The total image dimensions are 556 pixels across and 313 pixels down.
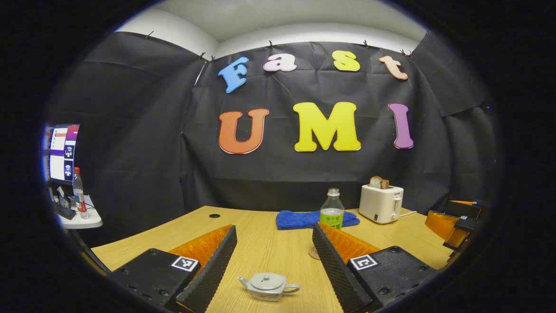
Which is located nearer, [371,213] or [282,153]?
[371,213]

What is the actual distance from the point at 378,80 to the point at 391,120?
0.296m

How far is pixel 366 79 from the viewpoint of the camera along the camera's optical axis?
0.664 meters

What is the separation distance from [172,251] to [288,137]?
0.711 m

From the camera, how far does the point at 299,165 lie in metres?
0.708

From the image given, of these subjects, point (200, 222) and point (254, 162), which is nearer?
point (200, 222)

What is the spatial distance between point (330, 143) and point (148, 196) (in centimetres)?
101.0

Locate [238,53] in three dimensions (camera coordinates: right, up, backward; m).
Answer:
(-0.312, 0.952, -0.915)

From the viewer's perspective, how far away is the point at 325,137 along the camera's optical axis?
700 millimetres

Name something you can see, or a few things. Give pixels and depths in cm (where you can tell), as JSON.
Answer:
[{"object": "white toaster", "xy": [381, 203], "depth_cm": 43.8}, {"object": "wooden table", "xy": [264, 249], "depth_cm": 34.2}, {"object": "small grey teapot", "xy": [268, 286]}, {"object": "clear water bottle", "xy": [332, 209]}, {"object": "monitor", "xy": [63, 151]}, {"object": "round coaster", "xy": [312, 252], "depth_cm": 31.2}]

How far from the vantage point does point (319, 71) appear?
75.1cm

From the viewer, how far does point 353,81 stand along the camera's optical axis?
692mm

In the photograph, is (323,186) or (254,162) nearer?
(323,186)

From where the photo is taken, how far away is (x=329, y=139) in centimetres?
69.4

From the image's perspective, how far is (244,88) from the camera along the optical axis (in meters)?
0.849

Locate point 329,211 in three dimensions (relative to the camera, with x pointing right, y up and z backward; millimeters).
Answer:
(117, -139, -302)

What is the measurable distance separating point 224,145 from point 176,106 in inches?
19.07

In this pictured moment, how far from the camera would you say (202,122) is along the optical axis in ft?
2.792
